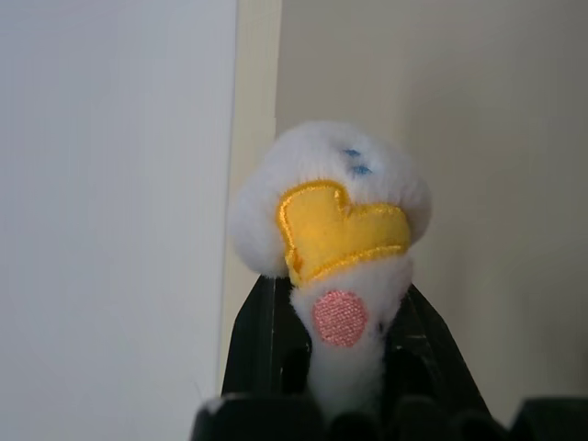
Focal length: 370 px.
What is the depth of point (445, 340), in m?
0.064
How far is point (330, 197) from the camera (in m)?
0.065
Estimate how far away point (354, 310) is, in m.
0.061
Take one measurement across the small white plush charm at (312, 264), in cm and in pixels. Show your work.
True size ~ 3.6 cm
Endpoints: (233, 243), (406, 289)
Size in the image = sqrt((406 - 233)**2 + (289 - 243)**2) = 179 px
